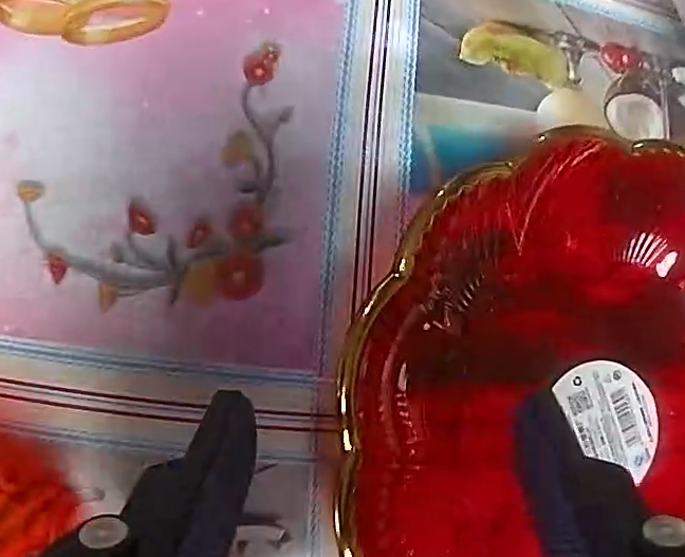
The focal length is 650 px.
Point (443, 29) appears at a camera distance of 18.8 centimeters.
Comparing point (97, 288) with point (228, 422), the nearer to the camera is point (228, 422).
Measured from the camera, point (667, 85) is 20.5 centimeters away.
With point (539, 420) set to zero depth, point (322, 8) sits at 7.5 centimeters.
